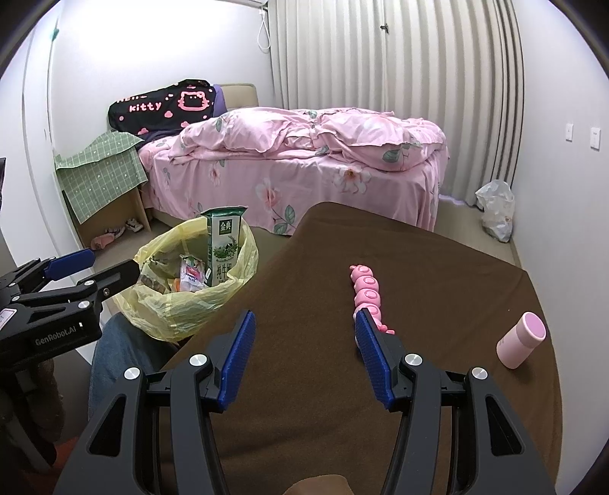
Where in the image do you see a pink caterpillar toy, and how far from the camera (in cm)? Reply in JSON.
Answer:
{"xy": [367, 293], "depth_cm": 28.2}

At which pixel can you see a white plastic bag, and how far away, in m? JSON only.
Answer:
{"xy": [495, 209], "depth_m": 1.308}

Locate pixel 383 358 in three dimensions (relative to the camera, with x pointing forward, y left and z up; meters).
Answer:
(0.078, -0.029, -0.038)

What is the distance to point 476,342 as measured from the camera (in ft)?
0.80

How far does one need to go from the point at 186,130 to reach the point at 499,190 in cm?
213.0

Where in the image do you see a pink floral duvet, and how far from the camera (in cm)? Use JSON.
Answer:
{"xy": [305, 152], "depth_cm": 67.5}

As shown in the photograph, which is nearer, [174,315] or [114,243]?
[174,315]

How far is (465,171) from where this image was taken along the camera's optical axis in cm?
172.9

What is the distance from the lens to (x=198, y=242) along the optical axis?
18.49 inches

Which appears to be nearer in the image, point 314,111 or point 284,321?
point 284,321

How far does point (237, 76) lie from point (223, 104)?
0.52 metres

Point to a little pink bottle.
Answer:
(520,340)

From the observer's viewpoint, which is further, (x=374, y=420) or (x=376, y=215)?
(x=376, y=215)

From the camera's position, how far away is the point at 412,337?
0.26m

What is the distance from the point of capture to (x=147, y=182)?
1.38 m

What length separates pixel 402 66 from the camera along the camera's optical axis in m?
1.52

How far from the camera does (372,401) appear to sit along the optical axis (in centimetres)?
19.5

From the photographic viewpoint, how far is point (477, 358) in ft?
0.74

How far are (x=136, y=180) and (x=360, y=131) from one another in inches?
59.65

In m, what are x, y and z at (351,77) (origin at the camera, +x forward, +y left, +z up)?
(1.874, -0.474, 1.832)

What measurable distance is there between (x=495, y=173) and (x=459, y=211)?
1.864 feet
